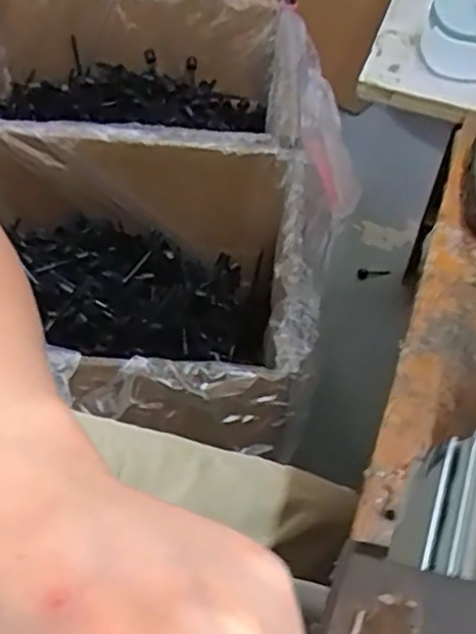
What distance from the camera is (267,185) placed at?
793 mm

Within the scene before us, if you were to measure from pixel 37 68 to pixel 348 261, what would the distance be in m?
0.604

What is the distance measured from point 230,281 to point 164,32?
37.6cm

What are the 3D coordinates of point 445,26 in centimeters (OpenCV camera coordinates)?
(11.7, -16.3, 40.3)

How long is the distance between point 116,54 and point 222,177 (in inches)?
14.38

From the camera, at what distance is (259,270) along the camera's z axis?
2.920 feet

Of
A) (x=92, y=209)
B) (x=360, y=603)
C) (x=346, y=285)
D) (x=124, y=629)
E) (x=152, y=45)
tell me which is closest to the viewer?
(x=124, y=629)

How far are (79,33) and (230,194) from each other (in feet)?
1.386

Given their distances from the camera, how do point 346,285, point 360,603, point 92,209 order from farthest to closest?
point 346,285, point 92,209, point 360,603

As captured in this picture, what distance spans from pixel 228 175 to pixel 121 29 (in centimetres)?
36.5

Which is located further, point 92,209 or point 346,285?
point 346,285

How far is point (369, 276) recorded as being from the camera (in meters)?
1.260

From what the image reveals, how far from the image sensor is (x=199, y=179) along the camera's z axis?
807 mm

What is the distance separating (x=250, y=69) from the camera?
1.052 meters

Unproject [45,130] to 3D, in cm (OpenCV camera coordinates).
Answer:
(-21.1, -20.4, 78.9)

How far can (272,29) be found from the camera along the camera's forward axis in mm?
991

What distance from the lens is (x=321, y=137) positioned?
1.044 metres

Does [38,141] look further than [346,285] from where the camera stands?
No

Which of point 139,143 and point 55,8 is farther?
point 55,8

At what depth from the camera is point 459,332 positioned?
0.293 metres

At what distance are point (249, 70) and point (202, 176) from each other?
0.326 m

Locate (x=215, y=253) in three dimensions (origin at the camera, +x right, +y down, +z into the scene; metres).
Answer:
(-0.028, -0.079, 0.880)

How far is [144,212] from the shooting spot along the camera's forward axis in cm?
84.4
